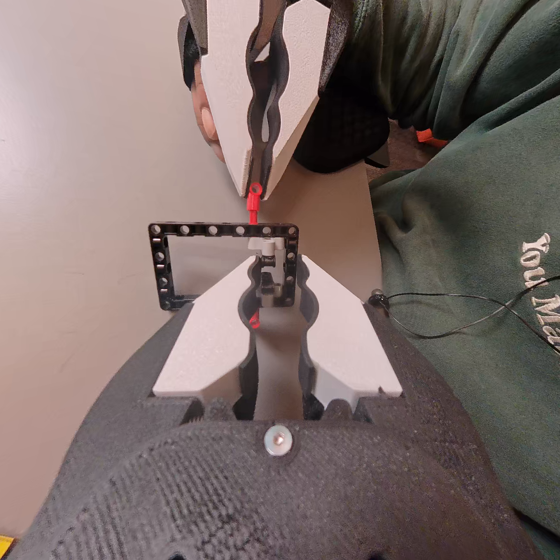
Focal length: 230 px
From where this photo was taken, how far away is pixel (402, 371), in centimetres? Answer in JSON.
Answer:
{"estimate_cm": 6.9}
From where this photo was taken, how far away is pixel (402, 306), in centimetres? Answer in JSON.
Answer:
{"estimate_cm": 24.4}
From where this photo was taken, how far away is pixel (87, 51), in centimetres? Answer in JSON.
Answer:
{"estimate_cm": 16.2}
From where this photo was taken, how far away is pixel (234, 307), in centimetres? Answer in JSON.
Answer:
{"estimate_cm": 9.3}
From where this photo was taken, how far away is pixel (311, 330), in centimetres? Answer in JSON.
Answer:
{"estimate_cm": 8.3}
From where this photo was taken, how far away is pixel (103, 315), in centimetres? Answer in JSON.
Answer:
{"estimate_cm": 14.3}
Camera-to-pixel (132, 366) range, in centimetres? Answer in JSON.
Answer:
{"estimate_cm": 7.0}
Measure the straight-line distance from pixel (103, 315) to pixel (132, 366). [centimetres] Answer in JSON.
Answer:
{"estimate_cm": 9.7}
